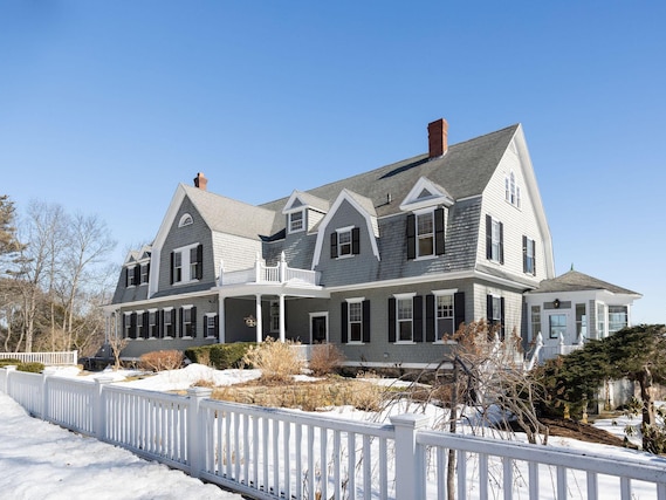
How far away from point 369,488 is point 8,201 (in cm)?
3889

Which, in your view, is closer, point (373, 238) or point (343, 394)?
point (343, 394)

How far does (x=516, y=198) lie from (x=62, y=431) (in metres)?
17.3

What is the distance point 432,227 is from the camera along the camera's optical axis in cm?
1691

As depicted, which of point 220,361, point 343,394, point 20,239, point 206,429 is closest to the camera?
point 206,429

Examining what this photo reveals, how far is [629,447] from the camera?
26.9 ft

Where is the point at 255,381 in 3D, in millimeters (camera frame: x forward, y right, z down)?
(14854, -2359, 4017)

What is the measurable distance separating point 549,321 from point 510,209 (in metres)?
4.61

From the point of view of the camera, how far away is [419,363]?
646 inches

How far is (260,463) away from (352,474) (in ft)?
9.85

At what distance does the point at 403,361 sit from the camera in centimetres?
1695

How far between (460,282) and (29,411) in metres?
12.2

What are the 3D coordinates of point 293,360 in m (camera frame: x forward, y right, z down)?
(15.66, -1.28, 3.56)

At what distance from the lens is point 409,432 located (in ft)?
10.9

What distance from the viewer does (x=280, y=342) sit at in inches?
659

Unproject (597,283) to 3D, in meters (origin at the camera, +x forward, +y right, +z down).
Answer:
(17.28, 9.63, 1.23)

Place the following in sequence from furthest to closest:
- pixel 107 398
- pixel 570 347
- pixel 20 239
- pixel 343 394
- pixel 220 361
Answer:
1. pixel 20 239
2. pixel 220 361
3. pixel 570 347
4. pixel 343 394
5. pixel 107 398

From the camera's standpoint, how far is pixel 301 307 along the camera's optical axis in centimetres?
2120

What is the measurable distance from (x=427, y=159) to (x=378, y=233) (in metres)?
4.35

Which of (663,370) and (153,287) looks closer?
(663,370)

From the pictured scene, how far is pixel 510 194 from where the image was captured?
18963mm

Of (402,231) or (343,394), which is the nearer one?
(343,394)

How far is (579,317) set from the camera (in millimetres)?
17406
